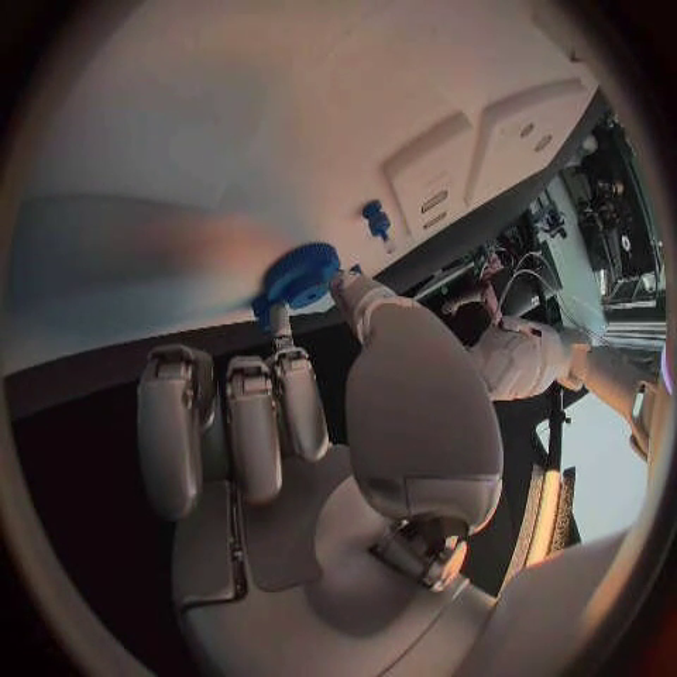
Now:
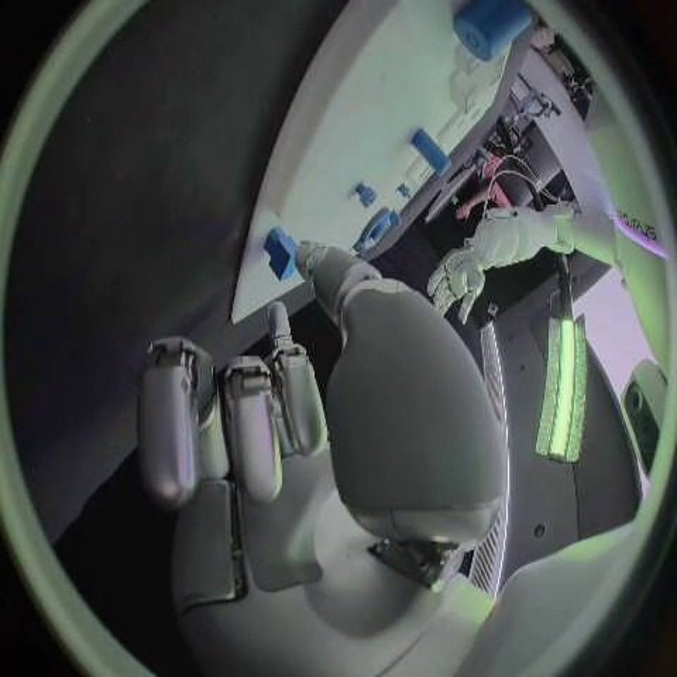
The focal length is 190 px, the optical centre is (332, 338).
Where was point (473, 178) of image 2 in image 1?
[468, 275]
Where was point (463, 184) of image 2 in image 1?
[456, 277]
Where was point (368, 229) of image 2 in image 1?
[275, 278]
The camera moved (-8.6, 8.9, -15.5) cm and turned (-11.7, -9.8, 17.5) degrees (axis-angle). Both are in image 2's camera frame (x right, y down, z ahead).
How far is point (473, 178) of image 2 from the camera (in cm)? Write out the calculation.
Match in image 1: (468, 275)
Lens distortion: too large to triangulate
Estimated depth: about 108.6 cm
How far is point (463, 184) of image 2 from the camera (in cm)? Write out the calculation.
Match in image 1: (456, 277)
Lens distortion: too large to triangulate
Estimated depth: about 112.5 cm
